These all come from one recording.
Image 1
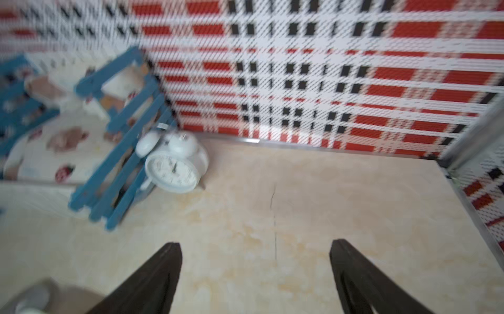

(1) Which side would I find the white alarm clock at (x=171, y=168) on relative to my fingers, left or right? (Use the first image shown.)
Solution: left
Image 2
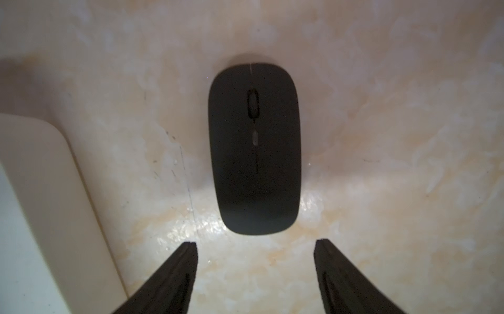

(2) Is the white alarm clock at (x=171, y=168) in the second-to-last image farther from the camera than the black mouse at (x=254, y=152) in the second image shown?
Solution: yes
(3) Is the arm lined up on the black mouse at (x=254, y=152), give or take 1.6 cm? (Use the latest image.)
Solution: no
